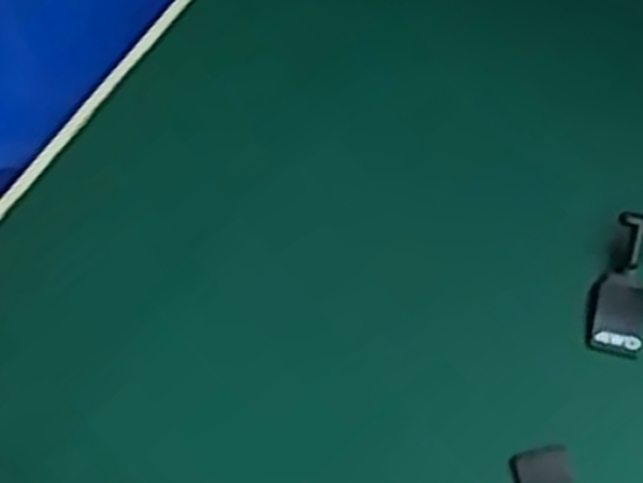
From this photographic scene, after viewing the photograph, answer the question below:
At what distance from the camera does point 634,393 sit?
229mm

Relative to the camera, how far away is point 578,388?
232mm

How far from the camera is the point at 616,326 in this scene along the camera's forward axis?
9.08 inches

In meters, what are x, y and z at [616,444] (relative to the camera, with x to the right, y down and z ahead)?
(0.057, 0.039, 0.222)

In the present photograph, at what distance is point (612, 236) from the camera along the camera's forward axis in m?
0.246

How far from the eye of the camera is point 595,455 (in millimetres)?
222

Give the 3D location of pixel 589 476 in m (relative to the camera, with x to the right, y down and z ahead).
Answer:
(0.051, 0.045, 0.219)

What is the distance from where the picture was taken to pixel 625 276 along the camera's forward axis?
0.778ft

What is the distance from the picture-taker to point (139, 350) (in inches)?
10.85

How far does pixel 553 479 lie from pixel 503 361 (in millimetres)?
31

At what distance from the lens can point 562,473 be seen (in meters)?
0.220

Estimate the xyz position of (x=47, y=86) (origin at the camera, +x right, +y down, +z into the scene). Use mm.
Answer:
(-255, -143, 1117)

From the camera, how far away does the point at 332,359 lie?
257mm
